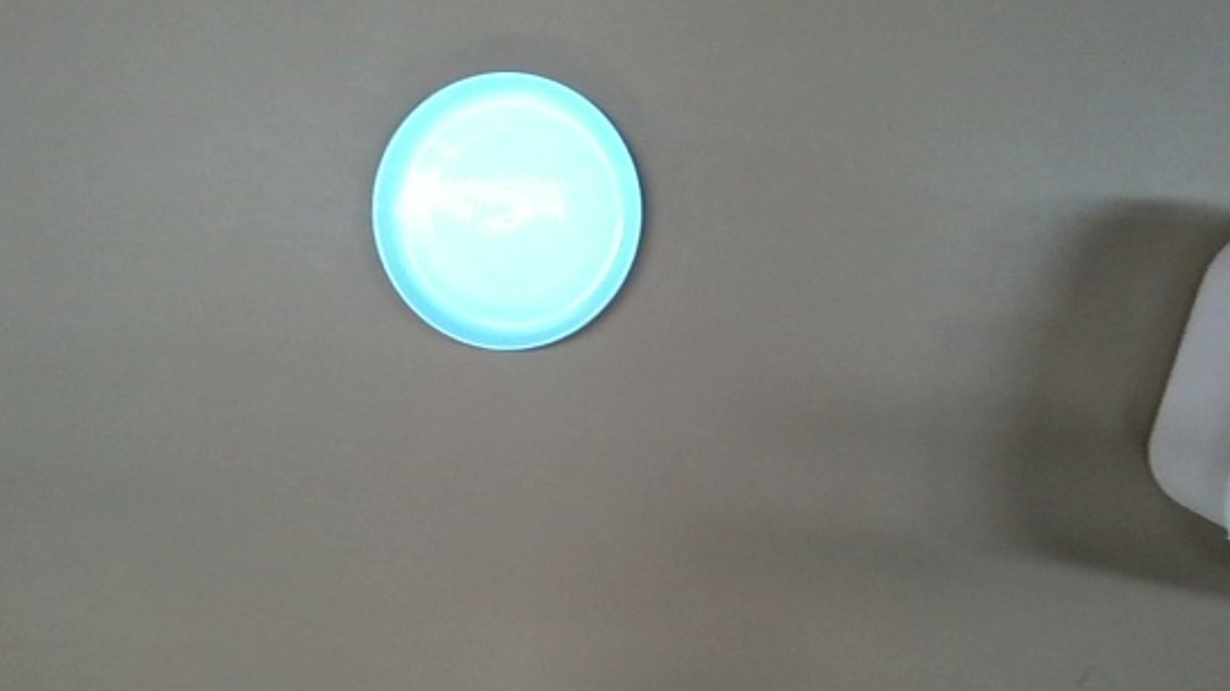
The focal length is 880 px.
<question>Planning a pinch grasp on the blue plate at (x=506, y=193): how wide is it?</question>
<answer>185mm</answer>
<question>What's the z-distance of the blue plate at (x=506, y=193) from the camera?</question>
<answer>604mm</answer>
